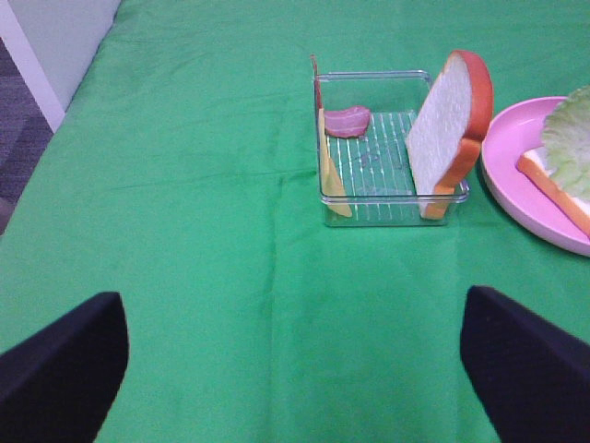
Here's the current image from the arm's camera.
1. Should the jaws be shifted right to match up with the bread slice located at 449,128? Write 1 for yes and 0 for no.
1
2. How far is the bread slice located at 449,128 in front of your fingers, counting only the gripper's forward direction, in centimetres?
29.1 centimetres
